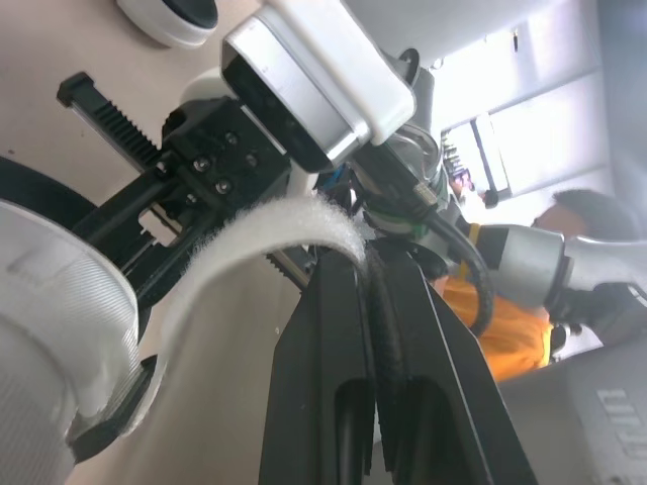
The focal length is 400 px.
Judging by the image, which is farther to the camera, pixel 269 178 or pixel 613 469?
pixel 613 469

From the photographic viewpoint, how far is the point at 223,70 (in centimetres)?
10.6

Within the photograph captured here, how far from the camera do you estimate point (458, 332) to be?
65mm

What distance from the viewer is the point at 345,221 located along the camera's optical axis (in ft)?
0.28

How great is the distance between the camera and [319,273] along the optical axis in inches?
2.94

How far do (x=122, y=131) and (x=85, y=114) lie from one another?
13 mm

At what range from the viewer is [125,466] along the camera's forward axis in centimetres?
14.3

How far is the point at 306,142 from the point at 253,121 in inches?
1.22

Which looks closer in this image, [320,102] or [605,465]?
[320,102]

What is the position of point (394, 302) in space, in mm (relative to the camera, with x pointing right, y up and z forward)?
(11, -10, 65)

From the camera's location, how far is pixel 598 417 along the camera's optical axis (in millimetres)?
216

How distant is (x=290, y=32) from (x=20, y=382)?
0.09m

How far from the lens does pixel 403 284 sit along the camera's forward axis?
69 mm

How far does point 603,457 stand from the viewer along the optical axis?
0.20 m

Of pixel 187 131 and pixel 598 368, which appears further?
pixel 598 368

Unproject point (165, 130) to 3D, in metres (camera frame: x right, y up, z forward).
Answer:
(-0.058, 0.040, 0.144)

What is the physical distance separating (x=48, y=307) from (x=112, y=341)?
0.02 metres
